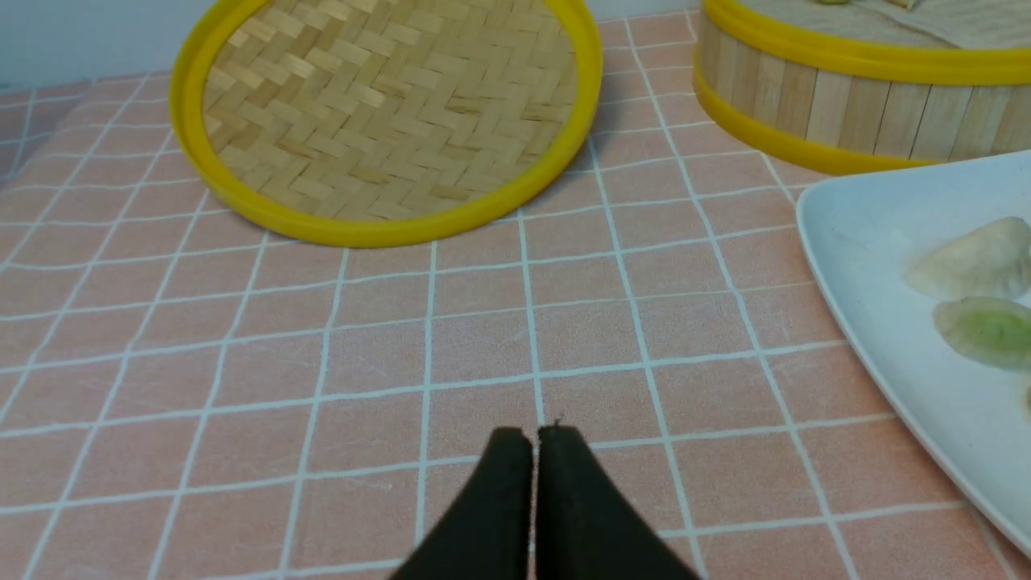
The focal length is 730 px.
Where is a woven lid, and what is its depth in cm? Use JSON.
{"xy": [388, 103], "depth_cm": 46.6}
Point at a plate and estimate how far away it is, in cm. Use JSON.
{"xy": [879, 218], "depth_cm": 35.2}
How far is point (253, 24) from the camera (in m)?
0.484
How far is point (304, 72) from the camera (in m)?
0.474
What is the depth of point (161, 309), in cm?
36.9
